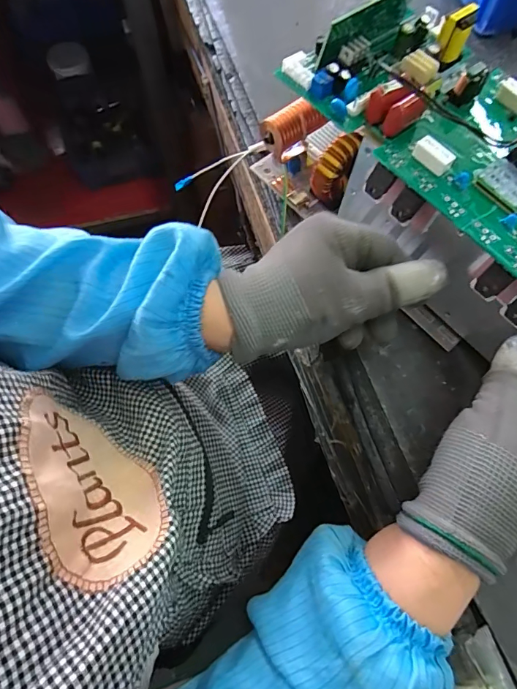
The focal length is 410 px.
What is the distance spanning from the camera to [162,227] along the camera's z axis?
24.2 cm

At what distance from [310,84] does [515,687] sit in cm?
38.0

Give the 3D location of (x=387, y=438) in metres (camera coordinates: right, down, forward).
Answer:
(0.091, 0.067, 0.284)

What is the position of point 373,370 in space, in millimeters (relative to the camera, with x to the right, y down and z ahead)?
(86, 21, 305)

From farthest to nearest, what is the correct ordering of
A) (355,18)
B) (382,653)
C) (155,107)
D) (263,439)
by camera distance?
(155,107) > (263,439) > (355,18) > (382,653)

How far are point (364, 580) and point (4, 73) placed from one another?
1.348 meters

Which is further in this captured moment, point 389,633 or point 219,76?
point 219,76

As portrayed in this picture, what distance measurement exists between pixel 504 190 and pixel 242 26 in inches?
16.05

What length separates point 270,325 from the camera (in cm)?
24.0

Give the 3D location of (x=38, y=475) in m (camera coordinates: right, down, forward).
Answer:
(-0.106, 0.064, 0.196)

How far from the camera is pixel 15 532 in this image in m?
0.173

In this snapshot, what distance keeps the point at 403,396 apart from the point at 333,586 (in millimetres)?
142

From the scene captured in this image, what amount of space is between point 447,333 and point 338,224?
0.453 ft

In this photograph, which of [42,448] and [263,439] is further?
[263,439]

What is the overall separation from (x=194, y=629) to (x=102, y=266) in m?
0.309

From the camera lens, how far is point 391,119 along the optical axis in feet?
0.840

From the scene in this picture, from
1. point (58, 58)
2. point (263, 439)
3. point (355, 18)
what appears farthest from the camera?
point (58, 58)

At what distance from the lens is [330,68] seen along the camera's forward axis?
0.878ft

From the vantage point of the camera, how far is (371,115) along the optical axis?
266 millimetres

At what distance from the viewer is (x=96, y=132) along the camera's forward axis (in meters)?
1.064

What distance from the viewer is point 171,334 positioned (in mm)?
239

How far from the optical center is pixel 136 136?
3.331 feet

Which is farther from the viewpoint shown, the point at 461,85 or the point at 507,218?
the point at 461,85
